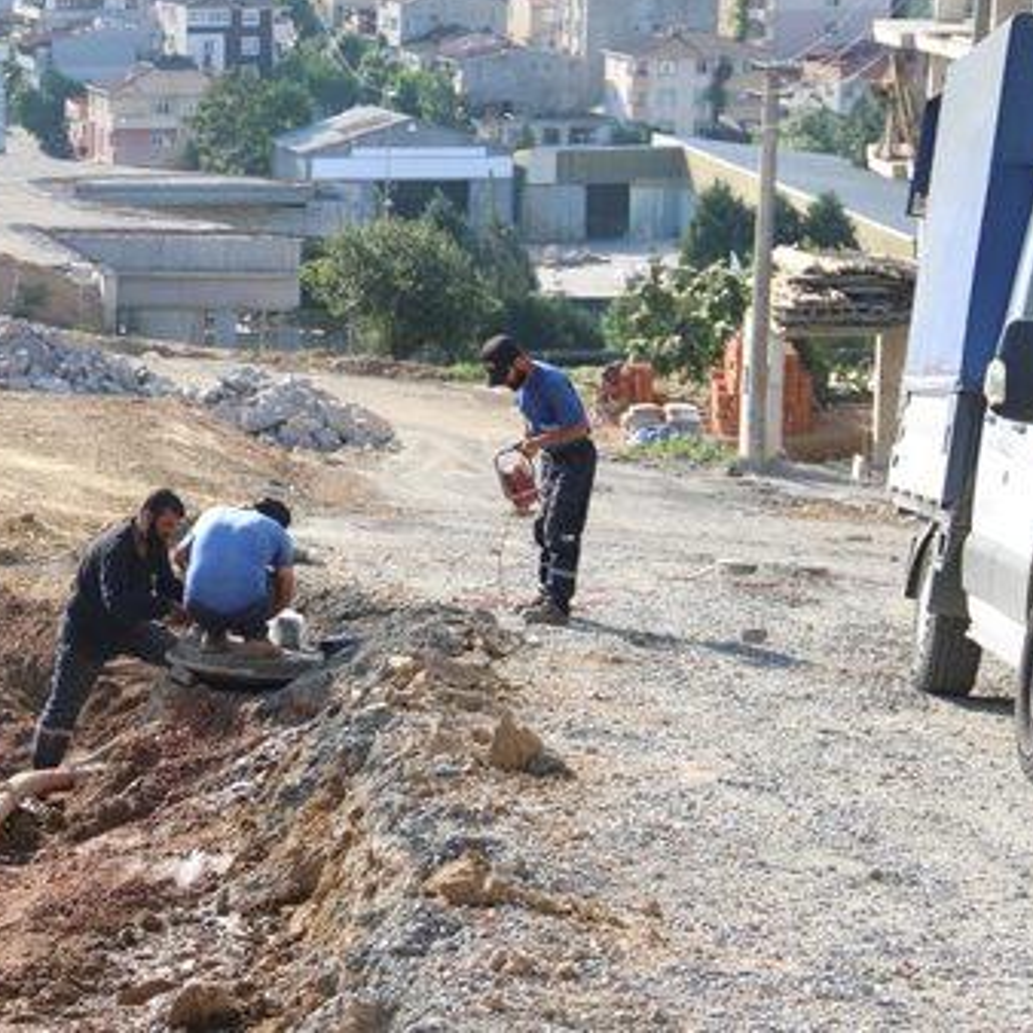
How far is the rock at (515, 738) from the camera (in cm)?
1232.4
